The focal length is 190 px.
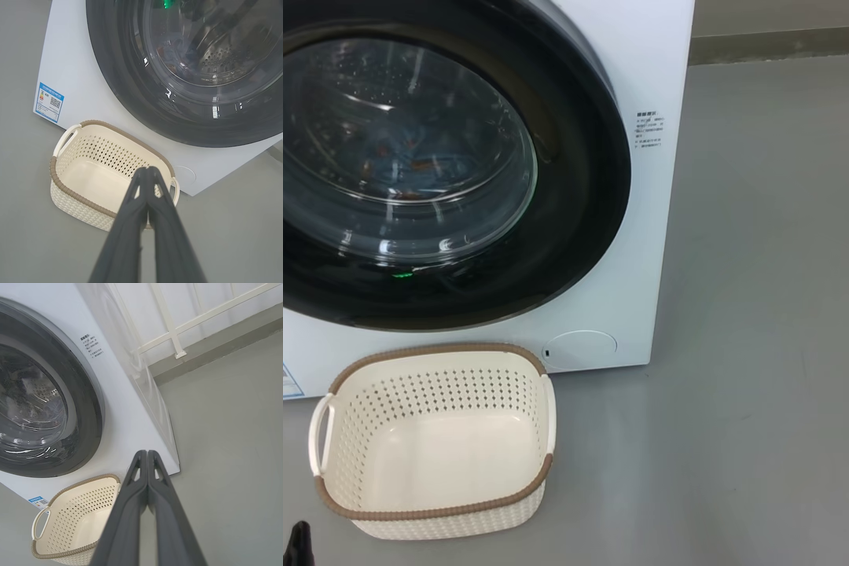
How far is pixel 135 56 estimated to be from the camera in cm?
38.0

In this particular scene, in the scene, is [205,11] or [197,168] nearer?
[205,11]

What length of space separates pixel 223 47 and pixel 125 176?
1.427 feet

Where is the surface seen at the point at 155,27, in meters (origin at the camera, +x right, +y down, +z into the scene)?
(0.028, -0.222, 0.363)

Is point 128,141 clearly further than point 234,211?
No

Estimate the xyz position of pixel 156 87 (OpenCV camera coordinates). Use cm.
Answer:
(3.3, -11.5, 40.9)

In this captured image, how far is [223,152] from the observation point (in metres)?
0.508

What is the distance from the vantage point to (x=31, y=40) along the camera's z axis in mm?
755

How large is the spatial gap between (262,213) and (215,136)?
0.651 m

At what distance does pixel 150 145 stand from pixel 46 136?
29.8cm

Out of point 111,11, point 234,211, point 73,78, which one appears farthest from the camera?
point 234,211

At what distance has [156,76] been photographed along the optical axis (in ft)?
1.328

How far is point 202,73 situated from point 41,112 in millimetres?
450

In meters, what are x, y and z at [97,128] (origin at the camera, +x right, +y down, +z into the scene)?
(-0.115, -0.035, 0.517)

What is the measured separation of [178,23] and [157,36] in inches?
1.76

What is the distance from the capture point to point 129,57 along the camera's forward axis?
0.378 m

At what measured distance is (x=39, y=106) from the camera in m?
0.544

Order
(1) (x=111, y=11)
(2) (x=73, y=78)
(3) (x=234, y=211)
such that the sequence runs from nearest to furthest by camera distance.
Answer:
1. (1) (x=111, y=11)
2. (2) (x=73, y=78)
3. (3) (x=234, y=211)

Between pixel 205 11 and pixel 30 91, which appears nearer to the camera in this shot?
pixel 205 11

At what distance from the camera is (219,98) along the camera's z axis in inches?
16.11

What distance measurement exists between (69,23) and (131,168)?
1.306 ft

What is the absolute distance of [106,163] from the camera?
1.949ft

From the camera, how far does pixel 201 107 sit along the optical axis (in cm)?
42.0
